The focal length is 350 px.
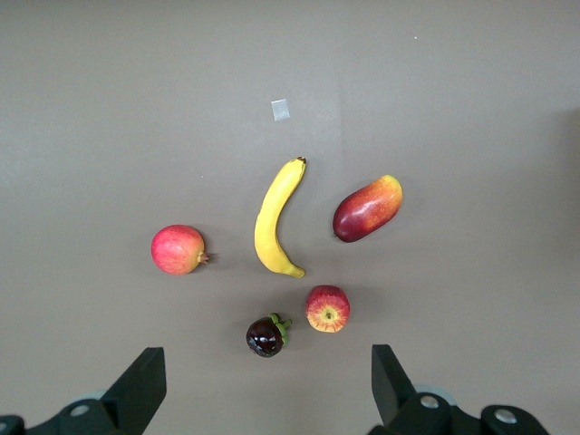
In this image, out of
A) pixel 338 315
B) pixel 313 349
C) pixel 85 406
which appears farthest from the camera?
pixel 313 349

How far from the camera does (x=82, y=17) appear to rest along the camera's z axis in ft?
1.75

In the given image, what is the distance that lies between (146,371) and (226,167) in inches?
17.81

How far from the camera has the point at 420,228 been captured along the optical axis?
0.56 m

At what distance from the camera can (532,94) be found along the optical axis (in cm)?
52.1

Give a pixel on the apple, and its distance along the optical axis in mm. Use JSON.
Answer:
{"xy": [326, 309], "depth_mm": 516}

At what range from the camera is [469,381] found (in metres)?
0.59

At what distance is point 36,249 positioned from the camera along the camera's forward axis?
0.59m

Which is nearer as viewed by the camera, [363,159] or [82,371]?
[363,159]

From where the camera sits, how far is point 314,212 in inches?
22.10

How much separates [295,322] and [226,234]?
7.37 inches

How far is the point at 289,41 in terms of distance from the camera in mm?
525

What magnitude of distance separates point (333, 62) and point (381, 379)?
495mm

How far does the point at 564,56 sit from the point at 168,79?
592 mm

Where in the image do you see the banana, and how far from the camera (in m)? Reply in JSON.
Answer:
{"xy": [274, 220], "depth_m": 0.540}

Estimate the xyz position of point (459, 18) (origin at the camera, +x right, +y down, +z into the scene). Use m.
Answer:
(0.245, -0.298, 0.511)

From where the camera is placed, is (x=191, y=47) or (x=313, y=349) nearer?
(x=191, y=47)

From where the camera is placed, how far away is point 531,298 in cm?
56.3

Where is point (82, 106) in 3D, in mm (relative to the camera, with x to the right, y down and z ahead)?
(-333, -182, 552)
